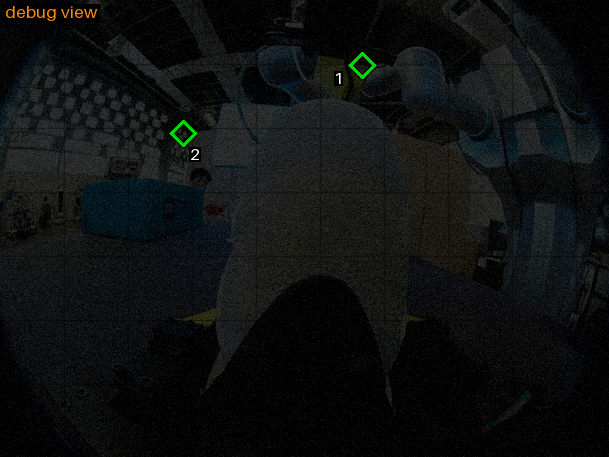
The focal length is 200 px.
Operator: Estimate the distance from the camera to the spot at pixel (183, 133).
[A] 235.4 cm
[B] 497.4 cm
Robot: B
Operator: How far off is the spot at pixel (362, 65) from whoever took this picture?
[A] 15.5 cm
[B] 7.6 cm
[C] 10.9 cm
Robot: C
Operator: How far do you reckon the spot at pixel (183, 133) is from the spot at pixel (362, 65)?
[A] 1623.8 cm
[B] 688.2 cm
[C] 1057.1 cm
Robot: B
